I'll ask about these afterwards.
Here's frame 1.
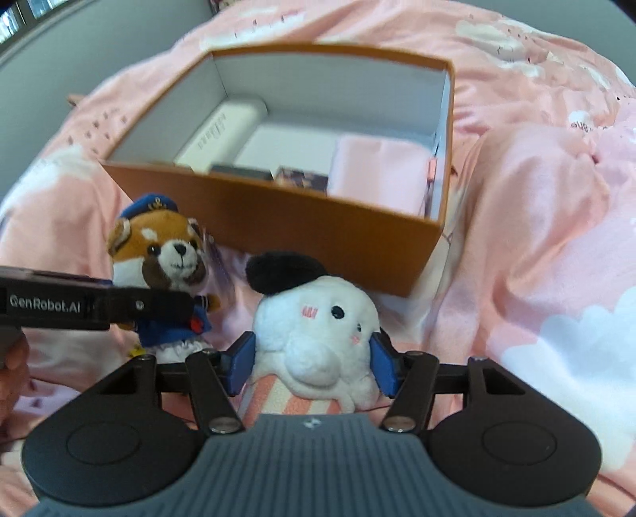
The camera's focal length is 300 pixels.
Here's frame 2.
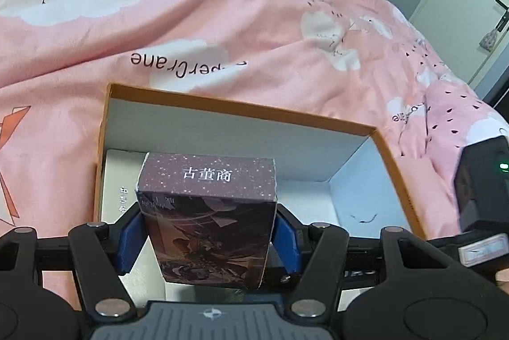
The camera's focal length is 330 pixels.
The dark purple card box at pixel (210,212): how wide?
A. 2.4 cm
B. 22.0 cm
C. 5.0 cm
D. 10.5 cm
C

